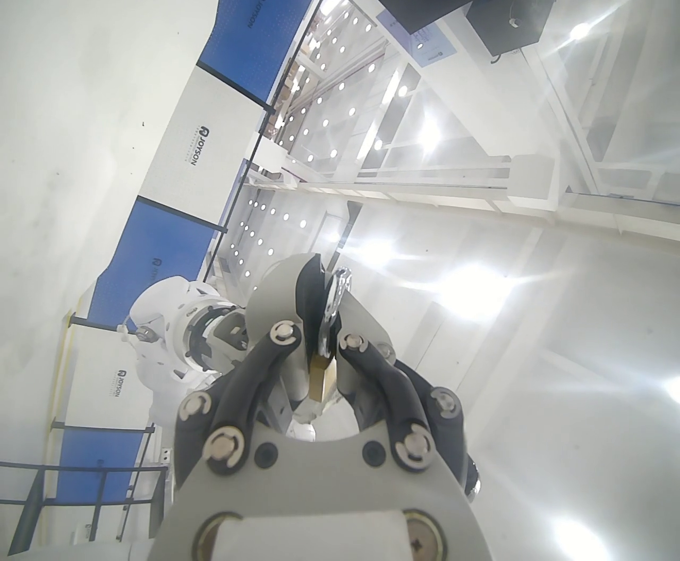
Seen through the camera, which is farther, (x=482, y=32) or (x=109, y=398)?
(x=109, y=398)

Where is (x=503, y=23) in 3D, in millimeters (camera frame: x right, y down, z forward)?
(1681, -2490, 2192)

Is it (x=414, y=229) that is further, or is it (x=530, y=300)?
(x=414, y=229)

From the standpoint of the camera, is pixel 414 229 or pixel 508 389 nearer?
pixel 508 389

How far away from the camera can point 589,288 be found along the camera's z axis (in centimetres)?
296.8

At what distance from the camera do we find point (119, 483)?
11.450 feet

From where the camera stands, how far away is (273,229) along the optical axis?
299.36 inches

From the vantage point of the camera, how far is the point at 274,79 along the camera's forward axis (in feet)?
8.811

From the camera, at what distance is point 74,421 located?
3.073m

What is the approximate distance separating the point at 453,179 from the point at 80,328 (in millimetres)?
6043

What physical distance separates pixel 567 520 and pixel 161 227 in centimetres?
559.8

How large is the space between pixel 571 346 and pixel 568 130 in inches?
107.41

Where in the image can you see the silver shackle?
(337, 294)

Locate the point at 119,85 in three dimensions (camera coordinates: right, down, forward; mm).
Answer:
(-200, -185, 222)

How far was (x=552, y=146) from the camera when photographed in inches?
127.55

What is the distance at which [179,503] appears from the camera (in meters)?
0.063

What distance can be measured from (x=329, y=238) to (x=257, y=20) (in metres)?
4.585

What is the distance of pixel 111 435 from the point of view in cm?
333.0
